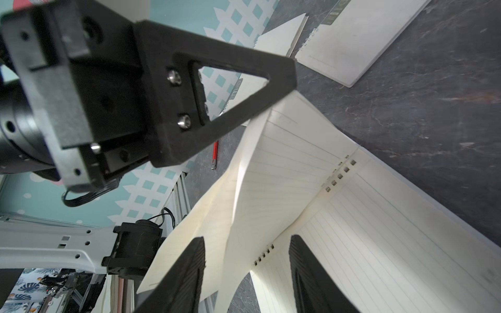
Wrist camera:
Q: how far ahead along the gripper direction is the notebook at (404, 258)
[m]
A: 0.03
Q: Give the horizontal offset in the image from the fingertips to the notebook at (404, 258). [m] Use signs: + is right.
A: 0.13
